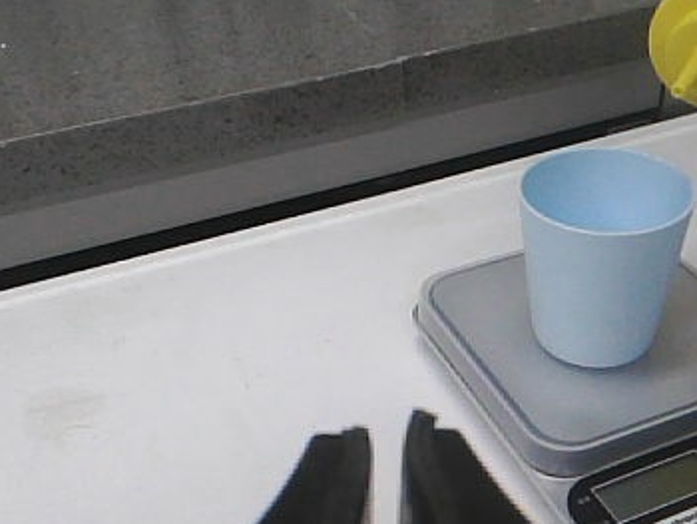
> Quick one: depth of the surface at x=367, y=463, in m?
around 0.122 m
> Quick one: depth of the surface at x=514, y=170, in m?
around 0.691 m
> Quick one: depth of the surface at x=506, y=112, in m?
around 0.691 m
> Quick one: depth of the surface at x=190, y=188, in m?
around 0.627 m
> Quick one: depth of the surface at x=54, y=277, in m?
around 0.615 m
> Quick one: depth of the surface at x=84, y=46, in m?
around 0.678 m
